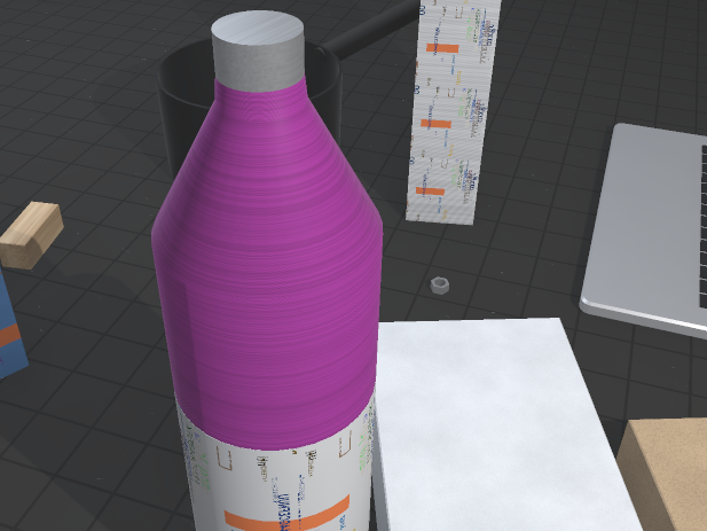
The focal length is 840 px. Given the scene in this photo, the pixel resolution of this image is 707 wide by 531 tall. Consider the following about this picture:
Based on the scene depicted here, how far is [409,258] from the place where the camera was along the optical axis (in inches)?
27.43

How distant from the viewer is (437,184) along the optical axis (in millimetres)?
715

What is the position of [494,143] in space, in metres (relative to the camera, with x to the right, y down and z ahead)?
(0.143, -0.123, 0.855)

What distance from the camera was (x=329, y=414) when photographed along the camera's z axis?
0.331 metres

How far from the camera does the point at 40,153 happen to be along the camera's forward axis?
2.705 feet

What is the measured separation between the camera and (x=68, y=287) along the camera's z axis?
2.159 ft

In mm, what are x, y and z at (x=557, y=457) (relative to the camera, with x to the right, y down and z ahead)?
(110, 103, 455)

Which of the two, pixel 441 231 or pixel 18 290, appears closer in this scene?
pixel 18 290

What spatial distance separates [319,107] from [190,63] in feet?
0.545

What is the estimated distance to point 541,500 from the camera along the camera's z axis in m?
0.432

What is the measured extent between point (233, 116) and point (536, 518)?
0.263 m

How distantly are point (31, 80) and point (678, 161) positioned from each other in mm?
703

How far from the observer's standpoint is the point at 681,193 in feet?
2.503

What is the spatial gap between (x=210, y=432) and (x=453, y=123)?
41.2 cm

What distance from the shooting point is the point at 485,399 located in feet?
1.599
